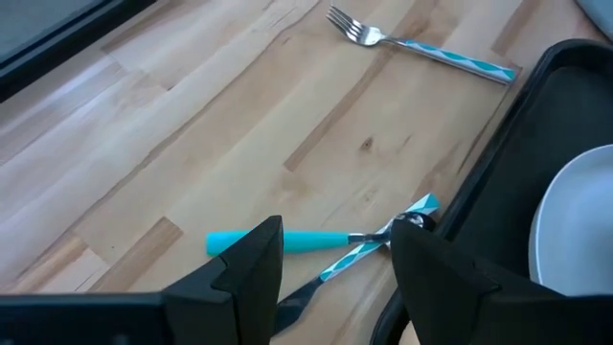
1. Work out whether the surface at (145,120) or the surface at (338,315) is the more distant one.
the surface at (145,120)
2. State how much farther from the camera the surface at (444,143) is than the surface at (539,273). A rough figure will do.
6 centimetres
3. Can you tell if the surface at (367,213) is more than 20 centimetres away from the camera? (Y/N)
Y
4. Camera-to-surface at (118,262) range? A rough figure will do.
24 centimetres
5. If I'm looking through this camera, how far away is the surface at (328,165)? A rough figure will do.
28 centimetres
